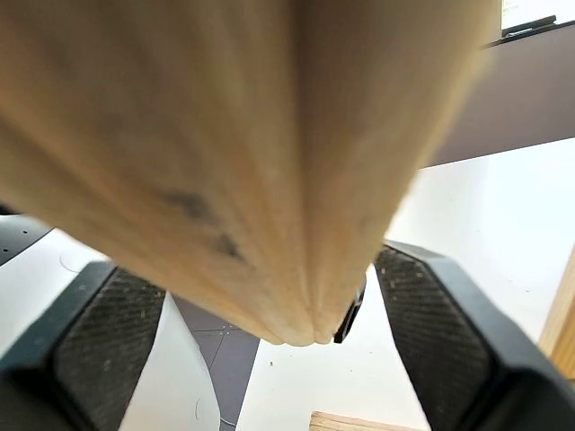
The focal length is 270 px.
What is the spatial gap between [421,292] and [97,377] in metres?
0.077

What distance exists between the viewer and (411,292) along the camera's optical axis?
70 millimetres

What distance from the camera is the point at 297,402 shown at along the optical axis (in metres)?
0.348

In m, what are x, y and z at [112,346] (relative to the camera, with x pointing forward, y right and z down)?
(0.066, -0.041, 0.028)

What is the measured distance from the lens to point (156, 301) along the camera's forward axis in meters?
0.079

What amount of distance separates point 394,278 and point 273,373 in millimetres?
368

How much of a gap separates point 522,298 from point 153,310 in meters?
0.468

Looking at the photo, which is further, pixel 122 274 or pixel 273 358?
pixel 273 358

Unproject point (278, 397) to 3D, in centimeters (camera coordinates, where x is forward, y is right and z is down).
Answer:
(36.0, -0.6, 22.0)

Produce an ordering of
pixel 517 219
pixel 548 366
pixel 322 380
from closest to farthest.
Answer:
1. pixel 548 366
2. pixel 322 380
3. pixel 517 219

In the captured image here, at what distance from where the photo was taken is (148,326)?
80mm

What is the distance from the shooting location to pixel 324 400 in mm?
343

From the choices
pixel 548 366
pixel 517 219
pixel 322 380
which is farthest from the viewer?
pixel 517 219

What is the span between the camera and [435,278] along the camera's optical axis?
62 millimetres

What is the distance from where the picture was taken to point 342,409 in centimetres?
32.9

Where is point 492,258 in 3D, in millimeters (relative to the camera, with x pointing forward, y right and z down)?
(440, 338, 45)

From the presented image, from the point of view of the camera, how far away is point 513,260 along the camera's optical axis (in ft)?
1.388

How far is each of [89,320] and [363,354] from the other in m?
0.386

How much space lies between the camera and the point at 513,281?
1.291 feet

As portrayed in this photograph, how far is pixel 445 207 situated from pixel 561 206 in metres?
0.183

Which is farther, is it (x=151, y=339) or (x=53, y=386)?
(x=151, y=339)

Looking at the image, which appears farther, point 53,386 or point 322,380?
point 322,380
